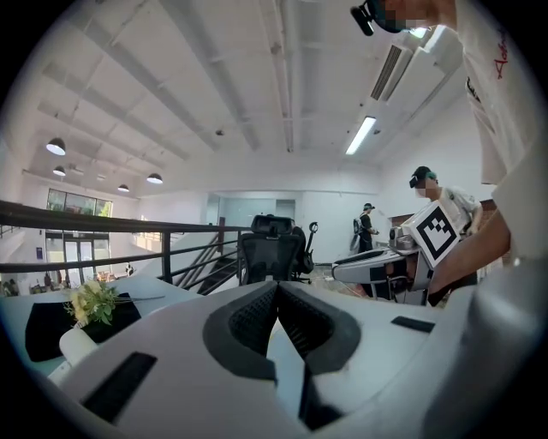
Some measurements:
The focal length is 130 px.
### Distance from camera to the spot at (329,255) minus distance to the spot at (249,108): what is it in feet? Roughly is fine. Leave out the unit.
4

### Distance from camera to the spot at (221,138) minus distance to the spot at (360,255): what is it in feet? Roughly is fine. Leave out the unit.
11

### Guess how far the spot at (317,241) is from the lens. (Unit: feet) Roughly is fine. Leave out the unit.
12

